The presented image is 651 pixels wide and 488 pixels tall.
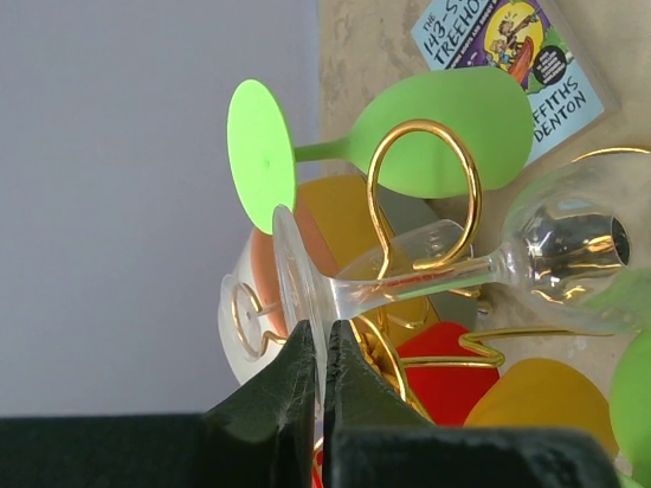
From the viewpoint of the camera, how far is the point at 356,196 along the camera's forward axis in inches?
19.06

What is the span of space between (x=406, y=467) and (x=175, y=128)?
0.65m

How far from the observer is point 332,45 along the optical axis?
2.113 ft

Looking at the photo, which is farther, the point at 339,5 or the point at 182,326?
the point at 182,326

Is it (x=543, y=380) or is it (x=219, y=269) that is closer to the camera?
(x=543, y=380)

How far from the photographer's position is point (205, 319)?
2.390ft

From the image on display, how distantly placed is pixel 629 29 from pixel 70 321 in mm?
691

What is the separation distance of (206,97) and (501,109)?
18.40 inches

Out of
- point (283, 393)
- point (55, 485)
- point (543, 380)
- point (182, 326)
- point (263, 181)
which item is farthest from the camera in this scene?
point (182, 326)

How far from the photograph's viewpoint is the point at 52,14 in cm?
51.8

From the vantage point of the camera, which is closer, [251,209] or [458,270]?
[458,270]

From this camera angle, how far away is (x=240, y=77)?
0.65 metres

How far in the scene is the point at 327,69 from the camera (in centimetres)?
66.4

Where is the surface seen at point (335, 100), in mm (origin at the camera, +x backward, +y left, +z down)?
(-664, -15, -206)

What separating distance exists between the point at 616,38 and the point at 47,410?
775mm

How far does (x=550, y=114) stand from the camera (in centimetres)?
38.6

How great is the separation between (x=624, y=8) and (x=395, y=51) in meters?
0.26

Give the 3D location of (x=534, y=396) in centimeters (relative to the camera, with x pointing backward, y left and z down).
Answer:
(-27.0, -12.7, 9.2)

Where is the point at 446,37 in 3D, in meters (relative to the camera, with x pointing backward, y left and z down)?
(-0.460, -0.123, -0.209)

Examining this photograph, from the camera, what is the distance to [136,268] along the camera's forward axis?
2.128ft

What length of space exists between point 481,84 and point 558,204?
5.60 inches

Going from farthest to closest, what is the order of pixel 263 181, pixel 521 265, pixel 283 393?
1. pixel 263 181
2. pixel 521 265
3. pixel 283 393

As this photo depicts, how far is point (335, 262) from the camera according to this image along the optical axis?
430mm
